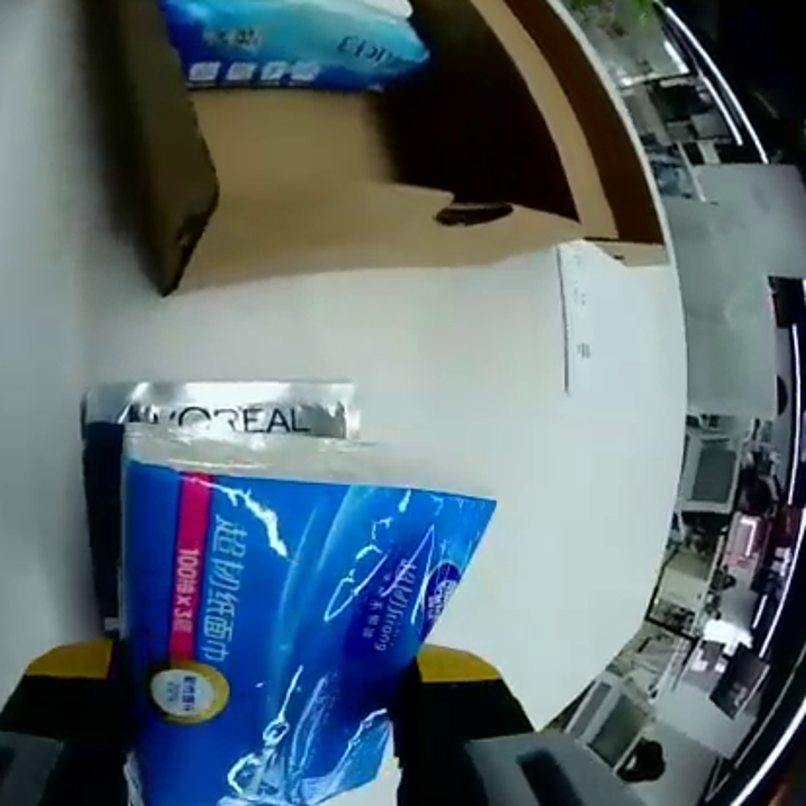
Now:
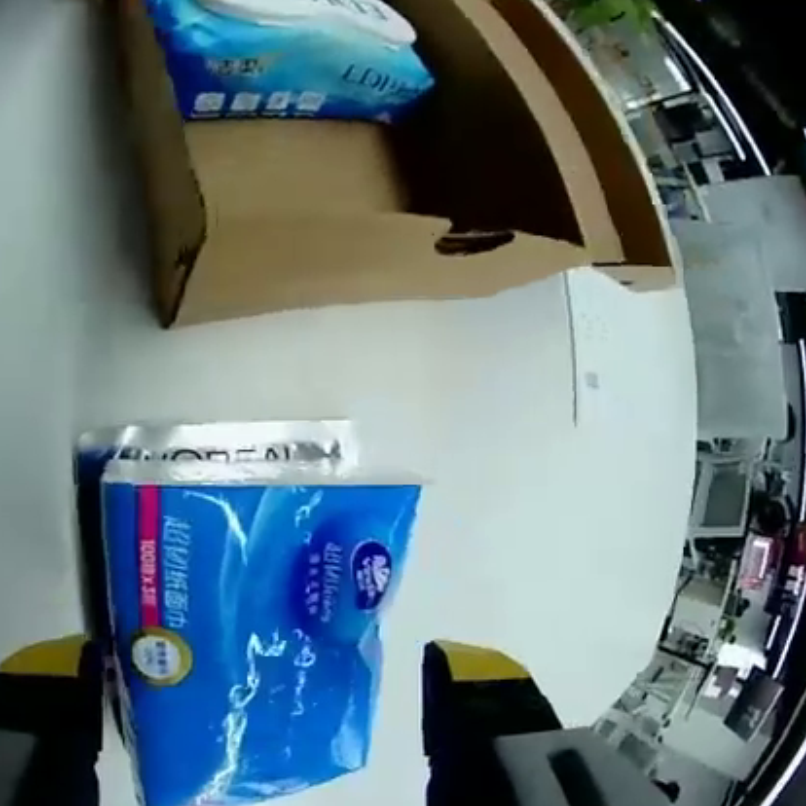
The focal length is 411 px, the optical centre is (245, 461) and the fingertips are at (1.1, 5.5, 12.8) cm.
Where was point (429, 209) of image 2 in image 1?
[427, 180]
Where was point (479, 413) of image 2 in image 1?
[473, 381]
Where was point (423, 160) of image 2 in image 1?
[416, 131]
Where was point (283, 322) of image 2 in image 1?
[283, 286]
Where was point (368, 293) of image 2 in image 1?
[370, 260]
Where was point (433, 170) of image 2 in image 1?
[426, 141]
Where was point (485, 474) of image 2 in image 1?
[479, 442]
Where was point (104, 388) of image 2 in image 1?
[104, 350]
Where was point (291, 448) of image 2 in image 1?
[296, 410]
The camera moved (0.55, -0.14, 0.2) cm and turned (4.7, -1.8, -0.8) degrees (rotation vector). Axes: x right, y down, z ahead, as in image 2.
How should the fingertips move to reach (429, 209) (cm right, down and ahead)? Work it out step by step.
Match in image 1: (427, 180)
Lens distortion: too large to triangulate
Depth: about 17.4 cm
Right of the camera: about 9.9 cm
Down from the camera: about -13.6 cm
Offset = (right, down, depth) - fingertips = (9.9, -13.6, 17.4) - (1.1, 5.5, 12.8) = (8.8, -19.1, 4.6) cm
Is that point where the fingertips would close? no
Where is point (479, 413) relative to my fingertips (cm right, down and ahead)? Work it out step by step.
Match in image 1: (473, 381)
Lens distortion: too large to triangulate
Depth: about 20.2 cm
Right of the camera: about 13.1 cm
Down from the camera: about -2.7 cm
Offset = (right, down, depth) - fingertips = (13.1, -2.7, 20.2) - (1.1, 5.5, 12.8) = (12.0, -8.2, 7.4) cm
Is that point where the fingertips would close? no
